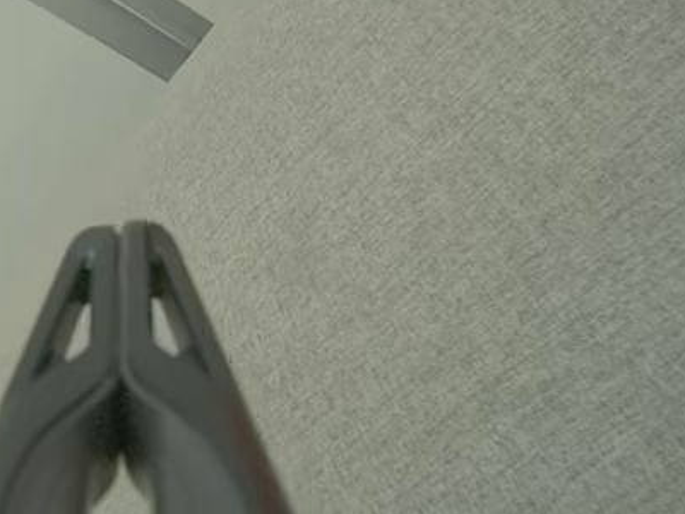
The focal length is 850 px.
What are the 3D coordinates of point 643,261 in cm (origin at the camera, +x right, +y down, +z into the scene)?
(6.2, 0.0, 20.8)

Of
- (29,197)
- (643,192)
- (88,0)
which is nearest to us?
(643,192)

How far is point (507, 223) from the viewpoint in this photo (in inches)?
9.26

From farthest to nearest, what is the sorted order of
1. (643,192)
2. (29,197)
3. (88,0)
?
(29,197), (88,0), (643,192)

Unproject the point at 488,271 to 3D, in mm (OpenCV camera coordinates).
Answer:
(35, 3, 233)

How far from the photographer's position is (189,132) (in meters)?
0.393

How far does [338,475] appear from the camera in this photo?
239 mm

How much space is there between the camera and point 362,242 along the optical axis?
0.884 ft

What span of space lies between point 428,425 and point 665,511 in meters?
0.056

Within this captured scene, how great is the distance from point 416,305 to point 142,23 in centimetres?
59.3

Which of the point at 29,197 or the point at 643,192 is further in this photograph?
the point at 29,197

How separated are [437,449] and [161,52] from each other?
632 millimetres

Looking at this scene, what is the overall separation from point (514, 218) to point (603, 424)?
0.187 feet

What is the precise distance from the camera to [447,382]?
22.9cm

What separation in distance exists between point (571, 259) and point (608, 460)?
4.6 centimetres

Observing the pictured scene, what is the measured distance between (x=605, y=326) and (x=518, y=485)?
0.129 feet

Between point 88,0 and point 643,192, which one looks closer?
point 643,192

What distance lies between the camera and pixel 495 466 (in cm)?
21.1

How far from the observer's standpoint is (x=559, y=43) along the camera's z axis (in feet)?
0.815

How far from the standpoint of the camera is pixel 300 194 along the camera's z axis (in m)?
0.302

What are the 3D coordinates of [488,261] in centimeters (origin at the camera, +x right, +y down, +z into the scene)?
(3.5, 0.1, 23.4)

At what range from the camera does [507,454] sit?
0.690ft
